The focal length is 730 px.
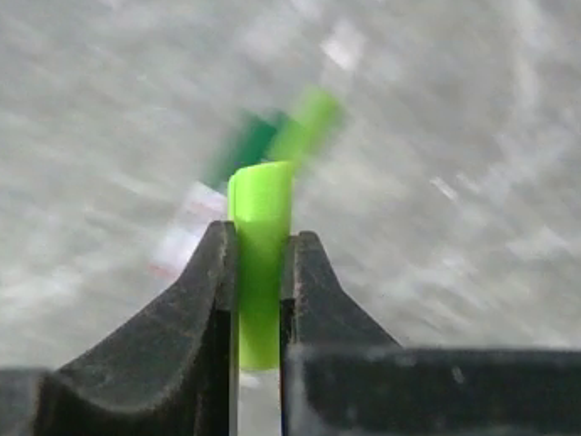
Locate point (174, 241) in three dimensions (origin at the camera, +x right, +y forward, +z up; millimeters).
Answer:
(-58, 368, -11)

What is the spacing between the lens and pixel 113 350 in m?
0.087

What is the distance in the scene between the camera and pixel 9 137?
44.3cm

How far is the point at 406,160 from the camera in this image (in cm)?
32.6

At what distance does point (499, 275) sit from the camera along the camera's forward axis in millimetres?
295

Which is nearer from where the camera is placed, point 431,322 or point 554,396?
point 554,396

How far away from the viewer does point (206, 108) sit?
383 millimetres

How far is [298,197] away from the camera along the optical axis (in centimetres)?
34.5

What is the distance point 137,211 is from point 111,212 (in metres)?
0.017

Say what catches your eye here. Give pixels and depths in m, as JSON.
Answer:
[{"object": "bright green pen cap", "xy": [260, 221], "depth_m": 0.136}]

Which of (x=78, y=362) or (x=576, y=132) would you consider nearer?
(x=78, y=362)

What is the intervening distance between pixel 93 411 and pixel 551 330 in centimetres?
26.4

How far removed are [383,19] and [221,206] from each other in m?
0.121

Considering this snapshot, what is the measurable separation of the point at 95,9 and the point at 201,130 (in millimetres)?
128

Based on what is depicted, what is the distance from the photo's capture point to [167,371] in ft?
0.260

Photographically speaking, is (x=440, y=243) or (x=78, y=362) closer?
(x=78, y=362)

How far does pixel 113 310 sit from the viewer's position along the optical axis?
0.371 m

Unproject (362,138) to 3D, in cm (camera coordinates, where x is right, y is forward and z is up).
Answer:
(3.4, 33.9, 3.7)
